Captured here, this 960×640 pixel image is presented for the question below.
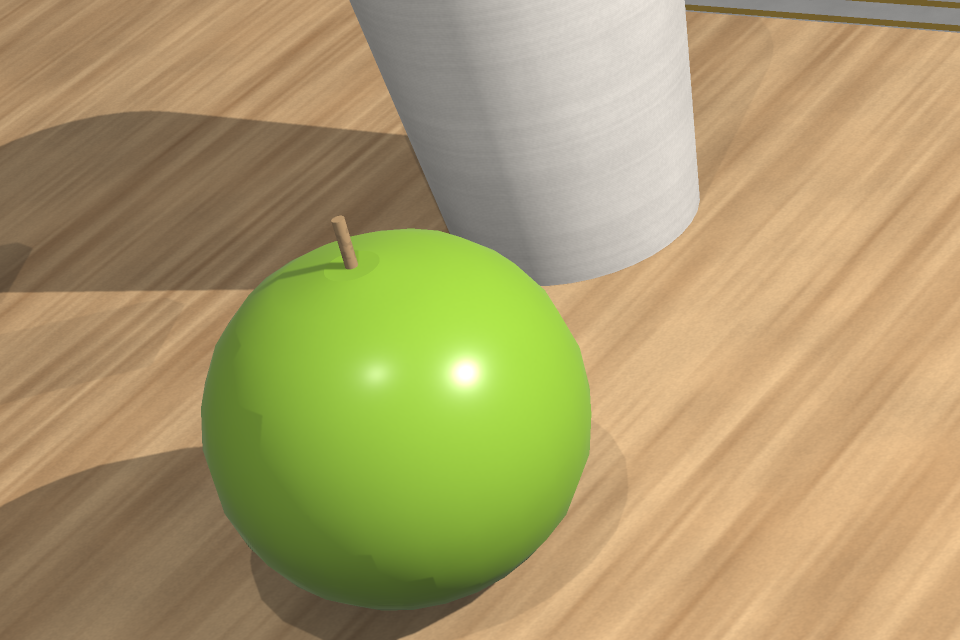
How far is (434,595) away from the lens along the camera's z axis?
514 millimetres

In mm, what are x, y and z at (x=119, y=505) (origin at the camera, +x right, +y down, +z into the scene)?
(-78, 40, 594)

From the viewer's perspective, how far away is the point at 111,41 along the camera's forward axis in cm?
81.4

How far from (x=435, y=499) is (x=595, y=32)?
139mm

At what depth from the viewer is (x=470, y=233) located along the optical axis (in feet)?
2.076

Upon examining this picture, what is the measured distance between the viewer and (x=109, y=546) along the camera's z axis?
1.905 feet

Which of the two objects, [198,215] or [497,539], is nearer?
[497,539]

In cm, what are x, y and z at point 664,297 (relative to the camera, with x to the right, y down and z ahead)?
(4.1, -0.5, 61.5)

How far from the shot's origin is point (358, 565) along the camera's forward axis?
505 mm

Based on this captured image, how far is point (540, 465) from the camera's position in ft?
1.663

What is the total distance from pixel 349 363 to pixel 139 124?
0.914ft

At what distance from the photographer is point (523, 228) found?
2.041 feet

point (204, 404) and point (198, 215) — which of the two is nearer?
point (204, 404)

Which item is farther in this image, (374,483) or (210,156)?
(210,156)

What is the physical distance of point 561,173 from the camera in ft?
2.005

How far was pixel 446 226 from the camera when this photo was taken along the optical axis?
66.7 centimetres

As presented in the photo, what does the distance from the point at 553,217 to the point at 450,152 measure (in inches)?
1.07

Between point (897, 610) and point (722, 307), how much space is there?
120mm

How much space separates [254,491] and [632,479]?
0.288 feet

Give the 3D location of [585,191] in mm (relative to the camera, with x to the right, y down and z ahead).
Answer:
(24, -29, 615)

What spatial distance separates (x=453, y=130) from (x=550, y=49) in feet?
0.106
